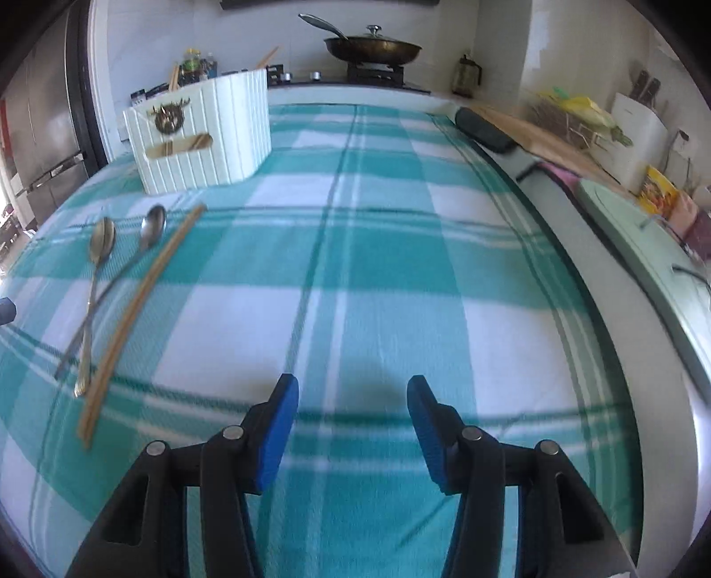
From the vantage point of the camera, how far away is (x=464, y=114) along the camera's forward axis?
402 millimetres

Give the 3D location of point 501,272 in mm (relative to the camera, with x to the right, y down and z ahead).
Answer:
(114, -27, 184)

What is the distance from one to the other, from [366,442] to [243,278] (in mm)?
127

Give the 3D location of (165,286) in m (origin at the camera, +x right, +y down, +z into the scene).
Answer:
(-0.133, -0.015, 0.164)

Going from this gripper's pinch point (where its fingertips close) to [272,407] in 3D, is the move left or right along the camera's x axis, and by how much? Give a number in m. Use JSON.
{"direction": "left", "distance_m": 0.029}

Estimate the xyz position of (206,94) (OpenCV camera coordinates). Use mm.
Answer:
(-137, -201, 172)

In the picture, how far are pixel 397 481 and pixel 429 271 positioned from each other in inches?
5.25

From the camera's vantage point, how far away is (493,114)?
1.093 feet

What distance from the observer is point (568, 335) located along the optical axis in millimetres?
148

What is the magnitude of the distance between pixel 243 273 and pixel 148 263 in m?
0.09

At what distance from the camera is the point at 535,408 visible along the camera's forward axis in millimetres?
120

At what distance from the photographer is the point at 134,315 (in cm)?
14.3

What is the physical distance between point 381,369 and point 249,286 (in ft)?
0.32

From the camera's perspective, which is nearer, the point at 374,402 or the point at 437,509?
the point at 437,509

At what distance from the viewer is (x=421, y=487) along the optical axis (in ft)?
0.32

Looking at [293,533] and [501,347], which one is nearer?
[293,533]

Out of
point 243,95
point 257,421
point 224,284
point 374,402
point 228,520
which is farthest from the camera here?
point 243,95

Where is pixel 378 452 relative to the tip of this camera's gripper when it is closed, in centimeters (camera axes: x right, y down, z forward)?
(1.1, 2.8, -1.9)

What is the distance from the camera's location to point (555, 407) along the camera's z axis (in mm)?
118

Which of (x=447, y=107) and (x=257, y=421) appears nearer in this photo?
(x=257, y=421)

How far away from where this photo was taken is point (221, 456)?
0.06 meters

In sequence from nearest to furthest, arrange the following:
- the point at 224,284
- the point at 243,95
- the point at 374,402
the point at 374,402
the point at 224,284
the point at 243,95

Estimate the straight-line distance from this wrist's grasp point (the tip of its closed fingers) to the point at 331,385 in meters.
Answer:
0.01

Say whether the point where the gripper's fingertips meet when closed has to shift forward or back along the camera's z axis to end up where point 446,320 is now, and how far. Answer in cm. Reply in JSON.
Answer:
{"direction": "forward", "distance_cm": 2.7}

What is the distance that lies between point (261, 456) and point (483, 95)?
1158 millimetres

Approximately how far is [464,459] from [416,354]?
0.08 m

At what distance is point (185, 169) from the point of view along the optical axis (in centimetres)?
23.4
